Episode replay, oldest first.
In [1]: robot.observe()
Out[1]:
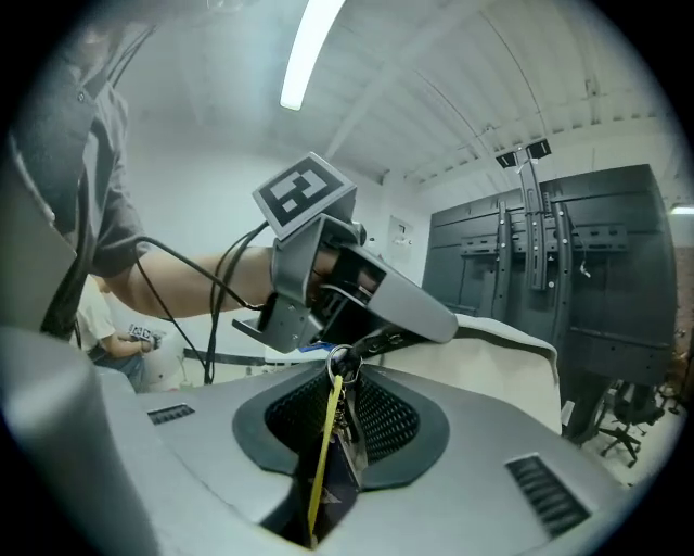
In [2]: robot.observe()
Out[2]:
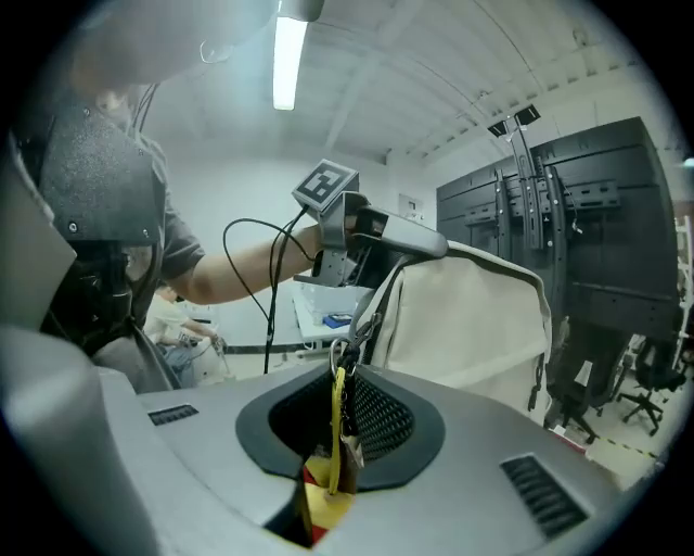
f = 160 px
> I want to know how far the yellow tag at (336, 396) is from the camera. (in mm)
92 millimetres from the camera.
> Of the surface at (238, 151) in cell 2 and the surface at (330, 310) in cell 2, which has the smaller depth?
The nearer one is the surface at (330, 310) in cell 2.
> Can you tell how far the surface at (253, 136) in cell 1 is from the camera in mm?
Its depth is about 1539 millimetres.
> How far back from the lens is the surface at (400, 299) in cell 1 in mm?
Depth: 101 millimetres.
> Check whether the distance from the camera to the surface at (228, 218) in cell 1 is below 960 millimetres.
No.
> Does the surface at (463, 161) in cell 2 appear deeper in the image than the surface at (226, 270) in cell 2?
Yes.
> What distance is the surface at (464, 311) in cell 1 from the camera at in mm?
It's roughly 693 millimetres from the lens.
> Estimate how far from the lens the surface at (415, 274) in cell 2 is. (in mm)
160 millimetres.
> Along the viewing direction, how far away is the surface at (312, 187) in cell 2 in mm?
173 millimetres, roughly.
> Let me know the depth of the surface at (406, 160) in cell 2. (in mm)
About 2248 millimetres from the camera.
